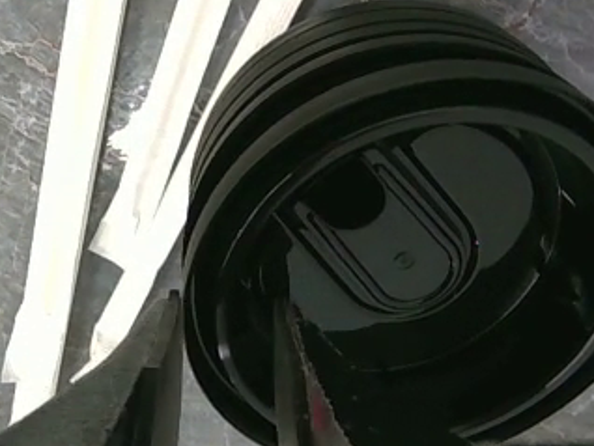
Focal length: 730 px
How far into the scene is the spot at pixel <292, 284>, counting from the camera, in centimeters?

From the viewpoint of this photo, the spot at pixel <292, 284> is 14.7 cm away.

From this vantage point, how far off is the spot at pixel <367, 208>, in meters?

Looking through the camera, the spot at pixel <367, 208> is about 0.141 m away.

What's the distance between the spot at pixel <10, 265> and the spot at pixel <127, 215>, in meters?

distance from the spot at pixel <10, 265> to the spot at pixel <127, 215> is roughly 0.043 m

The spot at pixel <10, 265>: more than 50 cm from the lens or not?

No

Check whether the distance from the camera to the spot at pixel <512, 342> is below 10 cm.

No

